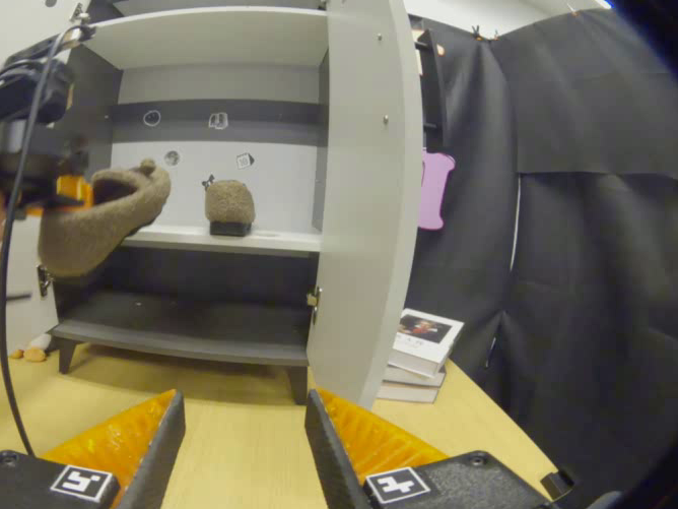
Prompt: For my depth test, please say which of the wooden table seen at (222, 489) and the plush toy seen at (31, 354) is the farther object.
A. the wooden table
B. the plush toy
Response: B

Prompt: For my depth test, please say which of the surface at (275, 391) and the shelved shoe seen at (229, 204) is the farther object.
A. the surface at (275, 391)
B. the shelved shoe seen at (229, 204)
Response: A

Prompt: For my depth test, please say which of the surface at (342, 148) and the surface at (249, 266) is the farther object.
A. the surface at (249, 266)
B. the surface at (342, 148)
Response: A

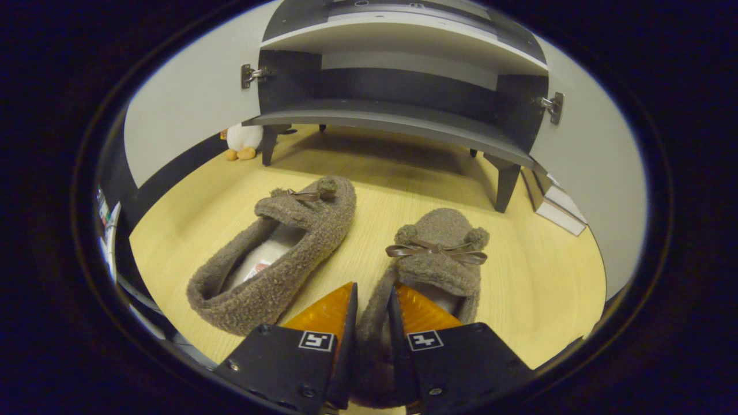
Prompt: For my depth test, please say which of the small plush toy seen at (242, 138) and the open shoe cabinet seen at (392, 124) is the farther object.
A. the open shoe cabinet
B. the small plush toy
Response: B

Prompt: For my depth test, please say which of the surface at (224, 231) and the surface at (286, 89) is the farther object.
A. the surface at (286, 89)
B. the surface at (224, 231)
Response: A

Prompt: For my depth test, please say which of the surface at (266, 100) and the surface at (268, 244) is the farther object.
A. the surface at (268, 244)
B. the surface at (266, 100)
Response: B

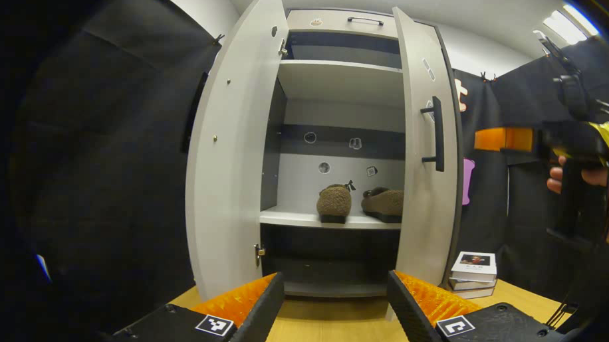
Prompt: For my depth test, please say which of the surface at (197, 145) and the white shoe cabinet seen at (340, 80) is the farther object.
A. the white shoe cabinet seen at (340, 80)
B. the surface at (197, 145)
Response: A

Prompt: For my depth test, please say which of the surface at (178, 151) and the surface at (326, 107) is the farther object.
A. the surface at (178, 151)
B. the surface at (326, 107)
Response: A

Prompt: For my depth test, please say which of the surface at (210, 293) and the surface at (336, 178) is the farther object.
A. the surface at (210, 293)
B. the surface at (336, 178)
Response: B

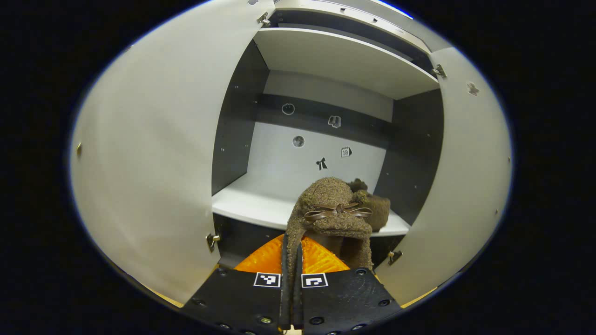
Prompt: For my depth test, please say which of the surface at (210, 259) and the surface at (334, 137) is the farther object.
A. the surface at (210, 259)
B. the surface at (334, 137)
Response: B

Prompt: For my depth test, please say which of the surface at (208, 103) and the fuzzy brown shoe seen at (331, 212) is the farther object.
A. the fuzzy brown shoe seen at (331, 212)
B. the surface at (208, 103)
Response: B

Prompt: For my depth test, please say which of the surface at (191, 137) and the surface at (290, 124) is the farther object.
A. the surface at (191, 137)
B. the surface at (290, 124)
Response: B

